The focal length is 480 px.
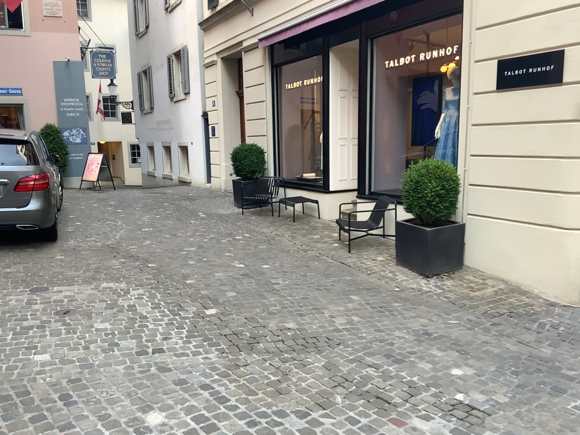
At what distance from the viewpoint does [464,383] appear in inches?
131

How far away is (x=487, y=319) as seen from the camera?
4.82 meters

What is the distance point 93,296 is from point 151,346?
1.37m

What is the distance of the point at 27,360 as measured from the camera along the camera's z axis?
3.19 metres

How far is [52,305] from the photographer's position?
4.30m

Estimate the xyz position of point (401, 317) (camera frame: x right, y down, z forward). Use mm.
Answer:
(1117, 958, 4664)

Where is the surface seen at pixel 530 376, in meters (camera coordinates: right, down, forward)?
(1.79, 1.15, 3.53)

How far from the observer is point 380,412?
112 inches

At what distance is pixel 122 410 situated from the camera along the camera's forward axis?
8.79 feet

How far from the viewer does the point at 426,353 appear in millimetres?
3807

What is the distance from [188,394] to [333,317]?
1.92 m

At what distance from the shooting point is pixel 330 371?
335cm

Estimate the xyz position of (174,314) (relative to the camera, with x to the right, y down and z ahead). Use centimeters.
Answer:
(-98, 86, 427)

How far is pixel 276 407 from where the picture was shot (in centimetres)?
280
